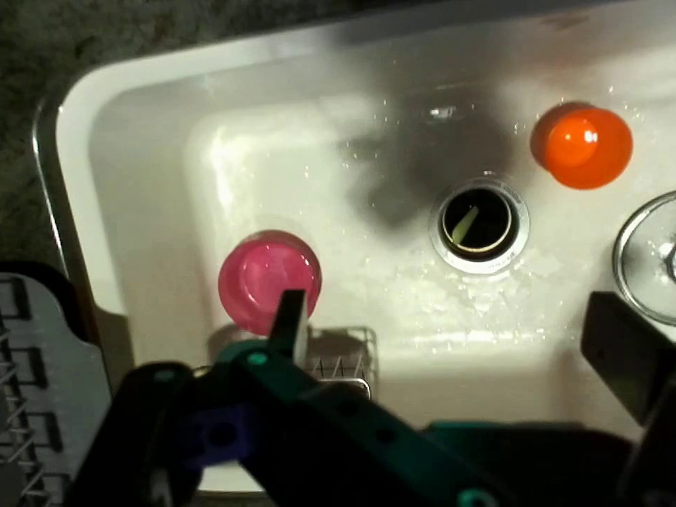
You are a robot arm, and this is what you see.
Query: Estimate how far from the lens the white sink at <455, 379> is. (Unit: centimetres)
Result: 62.3
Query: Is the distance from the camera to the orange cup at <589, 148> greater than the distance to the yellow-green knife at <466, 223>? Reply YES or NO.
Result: NO.
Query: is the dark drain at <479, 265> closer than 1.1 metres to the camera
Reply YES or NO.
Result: YES.
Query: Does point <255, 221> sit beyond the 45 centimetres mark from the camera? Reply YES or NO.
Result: YES.
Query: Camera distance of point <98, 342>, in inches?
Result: 18.8
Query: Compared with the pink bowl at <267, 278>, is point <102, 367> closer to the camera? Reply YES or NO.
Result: YES.
